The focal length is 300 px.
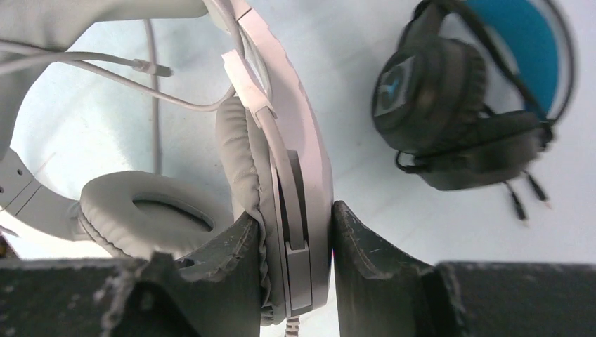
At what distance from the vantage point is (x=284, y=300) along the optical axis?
0.124 m

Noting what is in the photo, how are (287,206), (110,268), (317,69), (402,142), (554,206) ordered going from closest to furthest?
(110,268), (287,206), (402,142), (317,69), (554,206)

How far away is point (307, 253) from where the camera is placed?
0.121 metres

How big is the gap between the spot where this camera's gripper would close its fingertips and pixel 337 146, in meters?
0.165

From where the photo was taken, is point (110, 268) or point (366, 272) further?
point (366, 272)

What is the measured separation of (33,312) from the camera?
0.031 metres

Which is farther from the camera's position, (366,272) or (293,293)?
(293,293)

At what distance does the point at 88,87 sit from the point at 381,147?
0.281 metres

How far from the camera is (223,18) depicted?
13.4cm

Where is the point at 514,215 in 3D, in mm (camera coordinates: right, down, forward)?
(244, 53, 342)

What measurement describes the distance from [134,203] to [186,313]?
190 mm

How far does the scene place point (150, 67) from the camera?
0.272 metres

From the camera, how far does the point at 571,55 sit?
0.994 ft

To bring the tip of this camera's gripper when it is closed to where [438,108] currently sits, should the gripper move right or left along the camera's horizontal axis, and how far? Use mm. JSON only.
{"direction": "right", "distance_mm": 102}

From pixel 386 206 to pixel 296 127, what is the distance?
221mm

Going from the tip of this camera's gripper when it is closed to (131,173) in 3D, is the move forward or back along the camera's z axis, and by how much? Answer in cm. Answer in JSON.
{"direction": "forward", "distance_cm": 6.6}

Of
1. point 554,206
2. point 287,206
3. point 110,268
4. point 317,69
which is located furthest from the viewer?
point 554,206

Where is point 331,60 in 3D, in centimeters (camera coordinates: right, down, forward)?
(3.0, -10.8, 30.0)

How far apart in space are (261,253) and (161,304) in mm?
61

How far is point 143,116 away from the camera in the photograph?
27.5 cm

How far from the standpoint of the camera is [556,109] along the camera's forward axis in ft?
0.973

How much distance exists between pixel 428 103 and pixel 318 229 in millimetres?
152

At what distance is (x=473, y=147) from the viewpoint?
23.1cm

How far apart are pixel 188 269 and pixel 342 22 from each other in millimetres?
294

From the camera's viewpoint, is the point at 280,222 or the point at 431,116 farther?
the point at 431,116

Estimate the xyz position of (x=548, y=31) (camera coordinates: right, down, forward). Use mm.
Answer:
(239, -133, 288)

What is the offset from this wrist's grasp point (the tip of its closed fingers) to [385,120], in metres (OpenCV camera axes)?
(0.073, -0.059, 0.109)
